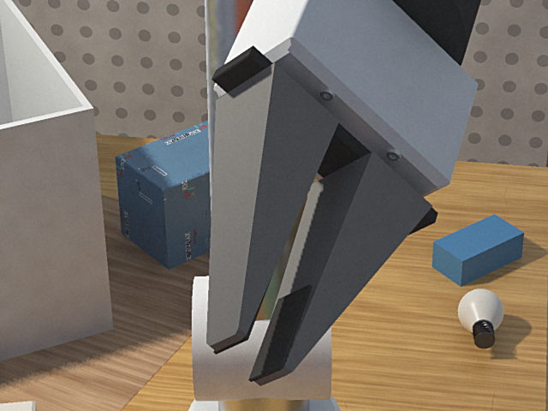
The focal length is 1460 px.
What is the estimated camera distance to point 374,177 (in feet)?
1.680

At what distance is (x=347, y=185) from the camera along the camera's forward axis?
513mm

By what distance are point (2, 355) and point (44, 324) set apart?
0.034 m

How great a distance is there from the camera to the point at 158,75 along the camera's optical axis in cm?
157.5

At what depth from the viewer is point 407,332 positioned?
3.217 ft

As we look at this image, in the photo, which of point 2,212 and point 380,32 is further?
point 2,212

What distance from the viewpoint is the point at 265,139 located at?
1.589ft

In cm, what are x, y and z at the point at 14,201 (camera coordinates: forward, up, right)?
(90.4, 0.2, -16.0)

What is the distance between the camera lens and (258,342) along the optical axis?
794 mm

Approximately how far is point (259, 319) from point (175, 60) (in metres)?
0.802

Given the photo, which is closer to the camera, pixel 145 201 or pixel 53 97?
pixel 53 97

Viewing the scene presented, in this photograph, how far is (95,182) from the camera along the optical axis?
92.3 cm

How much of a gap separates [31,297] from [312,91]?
0.477 metres

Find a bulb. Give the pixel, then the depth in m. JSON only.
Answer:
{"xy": [481, 316], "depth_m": 0.956}

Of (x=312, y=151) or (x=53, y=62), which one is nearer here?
(x=312, y=151)

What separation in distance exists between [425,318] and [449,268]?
51 millimetres

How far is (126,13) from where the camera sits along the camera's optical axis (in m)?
1.541

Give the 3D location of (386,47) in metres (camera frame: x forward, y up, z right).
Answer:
(0.533, 0.057, 0.041)
